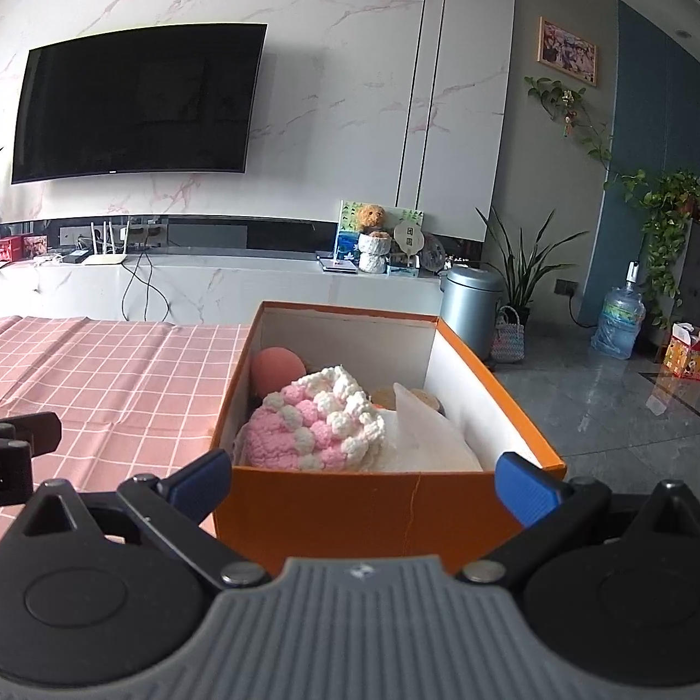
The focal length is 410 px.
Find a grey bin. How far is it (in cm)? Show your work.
Pixel: (470, 304)
Edge pixels: (440, 306), (495, 317)
Span in the image = √((495 - 440)² + (317 - 306)²) = 56 px
True span ≈ 22.9 cm
Distance from the camera = focal length × true span / span in the image = 410 × 22.9 / 56 = 167.7 cm
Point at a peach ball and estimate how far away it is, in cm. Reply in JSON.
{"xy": [278, 371], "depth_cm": 37.3}
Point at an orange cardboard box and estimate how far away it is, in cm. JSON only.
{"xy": [360, 508], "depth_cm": 21.4}
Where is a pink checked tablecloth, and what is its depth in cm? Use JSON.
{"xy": [97, 371], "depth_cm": 47.5}
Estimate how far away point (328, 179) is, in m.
1.708
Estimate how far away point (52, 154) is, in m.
1.268
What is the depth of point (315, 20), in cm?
137.5
